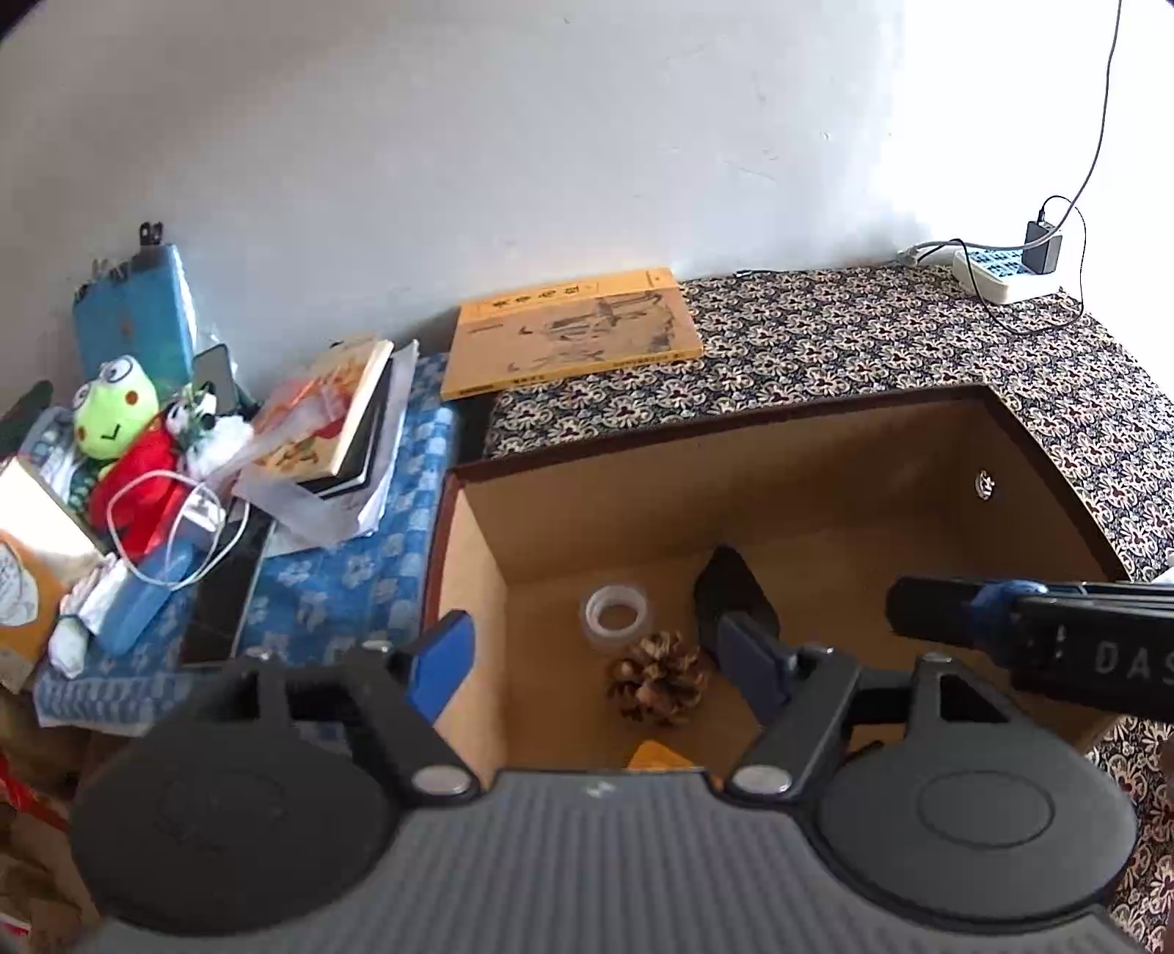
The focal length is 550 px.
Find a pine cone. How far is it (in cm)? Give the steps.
Position in the image: (657, 679)
Endpoints: (619, 711), (698, 654)
Size in the image = sqrt((698 - 619)**2 + (711 - 654)**2) = 97 px
Real size ~ 4.8 cm
Depth = focal length * real size / size in the image = 550 * 4.8 / 97 = 27.2 cm
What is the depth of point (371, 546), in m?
0.406
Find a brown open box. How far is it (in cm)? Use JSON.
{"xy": [734, 429], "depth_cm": 27.2}
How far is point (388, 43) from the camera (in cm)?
38.4
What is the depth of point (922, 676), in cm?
7.9
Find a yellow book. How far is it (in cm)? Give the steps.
Position in the image: (571, 334)
Endpoints: (451, 350), (688, 309)
Size in the image = sqrt((688 - 451)**2 + (350 - 309)**2) = 241 px
Real size ~ 24.7 cm
Depth = focal length * real size / size in the image = 550 * 24.7 / 241 = 56.4 cm
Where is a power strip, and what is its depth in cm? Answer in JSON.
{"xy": [1006, 271], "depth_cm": 49.2}
